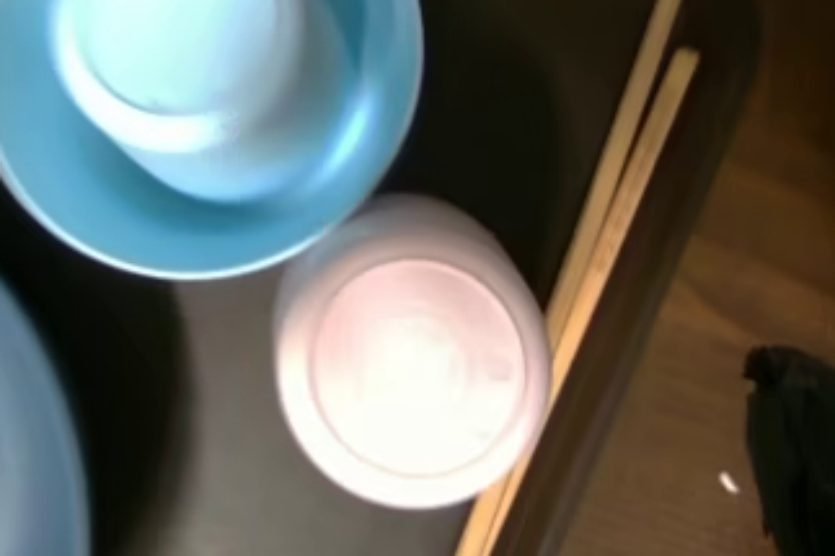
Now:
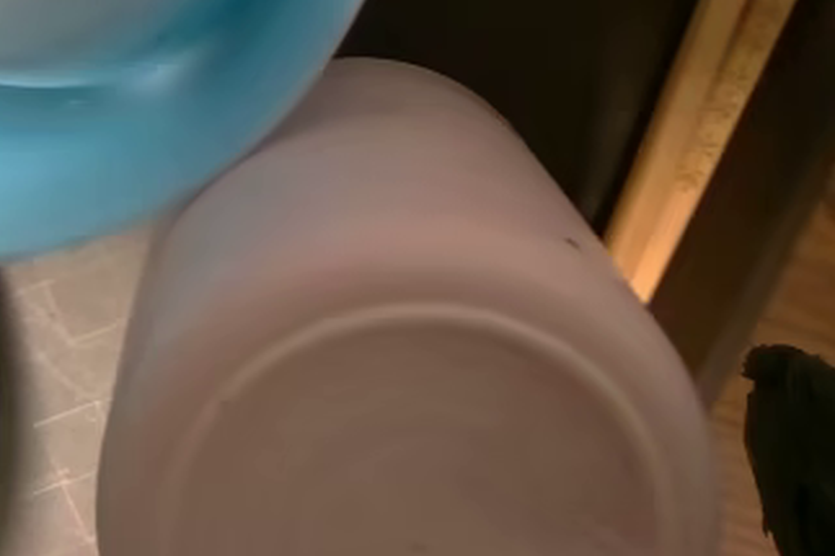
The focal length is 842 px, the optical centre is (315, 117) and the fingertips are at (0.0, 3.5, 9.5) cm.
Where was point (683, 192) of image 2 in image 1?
[595, 273]
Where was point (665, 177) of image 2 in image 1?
[582, 265]
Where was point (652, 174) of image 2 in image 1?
[573, 265]
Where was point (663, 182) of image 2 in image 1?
[580, 268]
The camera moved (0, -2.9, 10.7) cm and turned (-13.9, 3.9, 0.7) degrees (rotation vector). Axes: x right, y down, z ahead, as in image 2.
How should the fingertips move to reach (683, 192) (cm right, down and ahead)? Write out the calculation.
In image 1: (595, 273)
Lens distortion: small
Corrected for the turn = (595, 273) rotated by (13.9, -3.9, -0.7) degrees = (530, 63)
Parallax in x = 530 - 683 = -153 px
Pixels from centre = 530 - 315 = 215 px
Depth = (focal length * move right - pixels from centre * move ahead) / parallax = (842 * 0 - 215 * 10.7) / (-153) = (0 - 2300.5) / (-153) = -2300.5 / (-153) = 15.0 cm
Right of the camera = (x - centre x) * depth / focal length = (683 - 315) * 15.0 / 842 = 6.6 cm
Down from the camera = (y - centre y) * depth / focal length = (192 - 117) * 15.0 / 842 = 1.3 cm
From the fingertips = (right, down, depth) - fingertips = (6.6, 1.3, 15.0) - (0.0, 3.5, 9.5) = (6.6, -2.2, 5.5) cm
Would the fingertips close on that exact spot? no
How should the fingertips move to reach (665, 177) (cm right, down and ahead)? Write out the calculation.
In image 1: (582, 265)
Lens distortion: small
Corrected for the turn = (582, 265) rotated by (13.9, -3.9, -0.7) degrees = (518, 55)
Parallax in x = 518 - 665 = -147 px
Pixels from centre = 518 - 315 = 203 px
Depth = (focal length * move right - pixels from centre * move ahead) / parallax = (842 * 0 - 203 * 10.7) / (-147) = (0 - 2172.1) / (-147) = -2172.1 / (-147) = 14.8 cm
Right of the camera = (x - centre x) * depth / focal length = (665 - 315) * 14.8 / 842 = 6.2 cm
Down from the camera = (y - centre y) * depth / focal length = (177 - 117) * 14.8 / 842 = 1.1 cm
From the fingertips = (right, down, depth) - fingertips = (6.2, 1.1, 14.8) - (0.0, 3.5, 9.5) = (6.2, -2.4, 5.3) cm
Would the fingertips close on that exact spot? no
